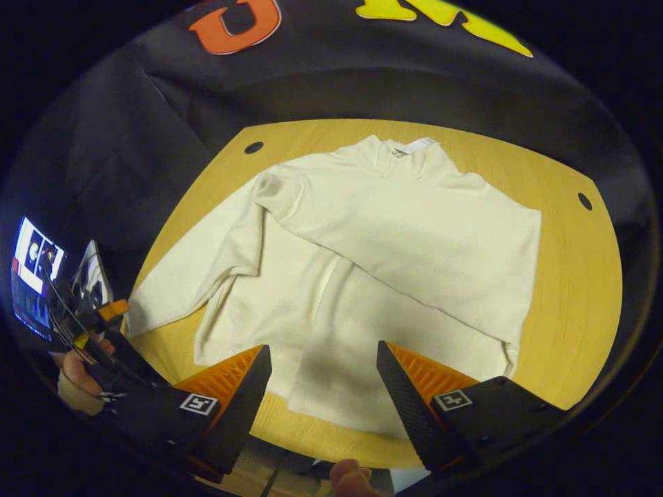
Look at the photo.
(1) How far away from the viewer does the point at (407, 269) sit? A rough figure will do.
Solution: 26 centimeters
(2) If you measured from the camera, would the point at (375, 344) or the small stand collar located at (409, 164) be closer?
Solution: the point at (375, 344)
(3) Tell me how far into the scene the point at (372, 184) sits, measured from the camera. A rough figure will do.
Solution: 35 centimeters
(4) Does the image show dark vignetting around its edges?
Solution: Yes, the corners are black.
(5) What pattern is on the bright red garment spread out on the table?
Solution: The garment is cream, not red, and plain.
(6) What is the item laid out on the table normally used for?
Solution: It is normally worn on the upper body for warmth.
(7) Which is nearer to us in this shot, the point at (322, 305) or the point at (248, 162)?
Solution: the point at (322, 305)
